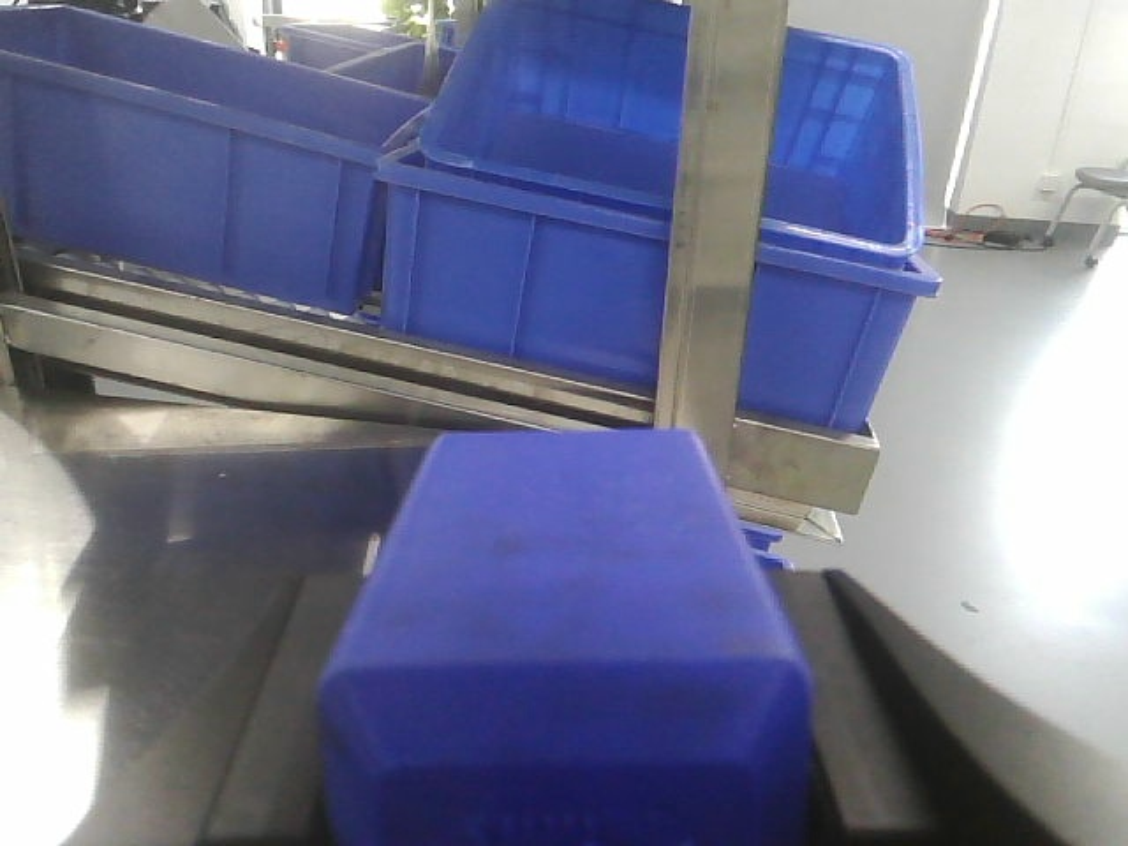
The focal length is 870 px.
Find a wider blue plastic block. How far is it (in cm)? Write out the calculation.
Pixel: (566, 665)
Edge pixels: (341, 638), (794, 638)
Apparent size = 794 - 341 = 453 px
Physical size ≈ 4.0 cm
Depth = focal length * physical size / apparent size = 870 * 4.0 / 453 = 7.7 cm
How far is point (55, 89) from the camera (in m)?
0.76
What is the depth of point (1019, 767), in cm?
6.9
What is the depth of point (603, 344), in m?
0.76
